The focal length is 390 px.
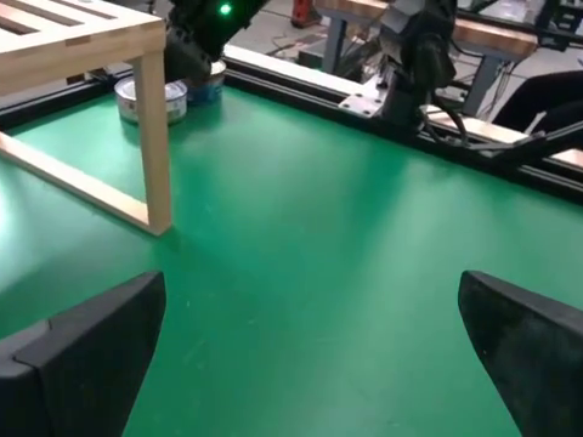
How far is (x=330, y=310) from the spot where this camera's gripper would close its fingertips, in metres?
0.193

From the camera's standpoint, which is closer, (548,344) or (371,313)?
(548,344)

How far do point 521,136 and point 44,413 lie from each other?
2.227ft

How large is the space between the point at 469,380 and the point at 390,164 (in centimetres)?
28.1

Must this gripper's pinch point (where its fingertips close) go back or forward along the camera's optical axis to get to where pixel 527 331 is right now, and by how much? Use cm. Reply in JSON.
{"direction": "back", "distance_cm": 2.8}

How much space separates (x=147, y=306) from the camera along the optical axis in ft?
0.305

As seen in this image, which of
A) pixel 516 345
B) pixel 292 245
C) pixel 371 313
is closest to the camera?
pixel 516 345

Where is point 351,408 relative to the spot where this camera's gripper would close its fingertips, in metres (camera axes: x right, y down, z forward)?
(0.029, 0.095, 0.128)

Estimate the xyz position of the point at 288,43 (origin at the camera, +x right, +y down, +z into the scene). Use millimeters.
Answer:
(-31, -1645, 3686)

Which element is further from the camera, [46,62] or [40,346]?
[46,62]

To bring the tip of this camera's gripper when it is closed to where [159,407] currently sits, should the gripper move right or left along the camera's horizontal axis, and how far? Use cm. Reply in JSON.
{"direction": "left", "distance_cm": 8.3}

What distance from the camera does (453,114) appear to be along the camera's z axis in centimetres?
53.7

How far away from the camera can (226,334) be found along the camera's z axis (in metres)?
0.266

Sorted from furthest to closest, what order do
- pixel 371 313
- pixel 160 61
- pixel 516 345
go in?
1. pixel 371 313
2. pixel 160 61
3. pixel 516 345

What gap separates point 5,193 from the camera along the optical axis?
13.61 inches

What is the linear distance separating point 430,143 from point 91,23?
41.9 centimetres

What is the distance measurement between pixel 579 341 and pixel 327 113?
0.522 m

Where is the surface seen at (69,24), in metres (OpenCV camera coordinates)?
(-0.129, -0.113, 0.224)

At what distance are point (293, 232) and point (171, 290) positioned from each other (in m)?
0.122

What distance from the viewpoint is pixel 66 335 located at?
0.218 feet

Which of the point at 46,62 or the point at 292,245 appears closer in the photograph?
the point at 46,62

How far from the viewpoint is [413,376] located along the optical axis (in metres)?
0.260

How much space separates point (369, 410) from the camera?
23.8 cm

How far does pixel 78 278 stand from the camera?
0.284m

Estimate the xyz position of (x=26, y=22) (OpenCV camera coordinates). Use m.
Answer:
(-0.143, -0.106, 0.206)

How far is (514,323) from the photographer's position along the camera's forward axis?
0.085m

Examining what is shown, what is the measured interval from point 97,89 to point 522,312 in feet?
1.893
